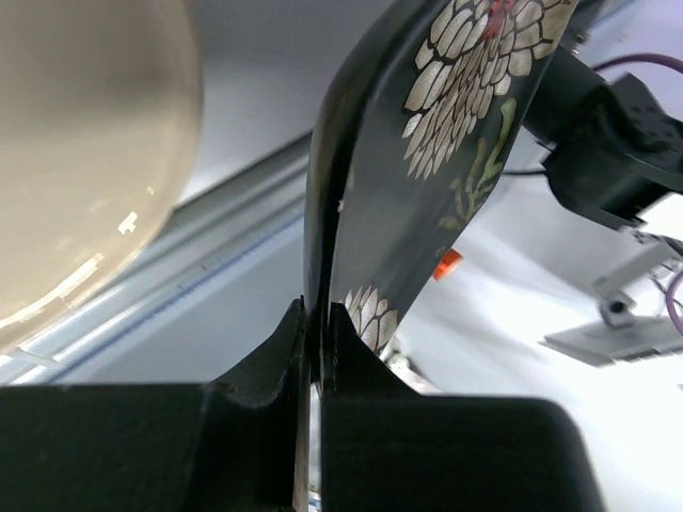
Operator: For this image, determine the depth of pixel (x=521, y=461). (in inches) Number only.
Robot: 1.2
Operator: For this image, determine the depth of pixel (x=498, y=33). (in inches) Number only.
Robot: 6.2
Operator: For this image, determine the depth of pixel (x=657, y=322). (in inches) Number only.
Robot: 25.9
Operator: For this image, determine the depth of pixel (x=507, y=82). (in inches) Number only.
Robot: 7.8
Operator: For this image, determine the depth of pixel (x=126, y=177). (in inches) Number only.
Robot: 6.2
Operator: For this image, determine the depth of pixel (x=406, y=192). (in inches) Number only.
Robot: 6.5
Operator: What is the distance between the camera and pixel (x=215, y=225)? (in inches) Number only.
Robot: 9.3
